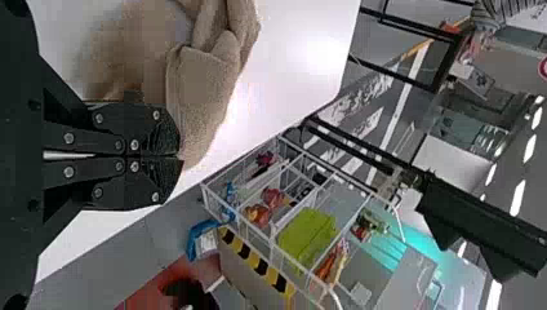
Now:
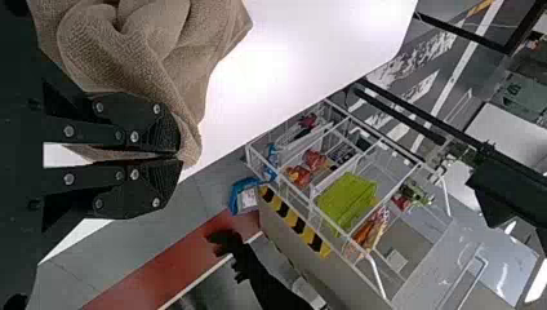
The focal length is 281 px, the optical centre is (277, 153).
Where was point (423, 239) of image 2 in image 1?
[384, 268]
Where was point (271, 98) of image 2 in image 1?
[218, 139]
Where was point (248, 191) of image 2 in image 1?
[206, 234]
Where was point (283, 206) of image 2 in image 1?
[244, 247]
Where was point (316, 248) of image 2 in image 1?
[281, 289]
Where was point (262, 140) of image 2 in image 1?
[219, 180]
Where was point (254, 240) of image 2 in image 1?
[216, 288]
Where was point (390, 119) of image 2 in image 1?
[344, 154]
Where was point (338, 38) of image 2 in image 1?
[280, 81]
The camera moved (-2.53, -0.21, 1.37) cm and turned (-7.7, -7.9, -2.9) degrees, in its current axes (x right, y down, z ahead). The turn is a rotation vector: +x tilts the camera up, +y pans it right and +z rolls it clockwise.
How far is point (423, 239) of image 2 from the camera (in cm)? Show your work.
Same point in image 1: (384, 268)
Lens distortion: small
Corrected for the turn = (384, 268) rotated by (7.7, 7.9, 2.9) degrees = (419, 238)
Disparity in x = 419 - 423 = -4 px, too small to triangulate
Estimated depth: about 214.8 cm
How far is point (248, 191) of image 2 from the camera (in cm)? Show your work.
Same point in image 1: (206, 234)
Lens distortion: small
Corrected for the turn = (206, 234) rotated by (7.7, 7.9, 2.9) degrees = (245, 190)
Disparity in x = 245 - 248 = -3 px, too small to triangulate
Estimated depth: about 219.6 cm
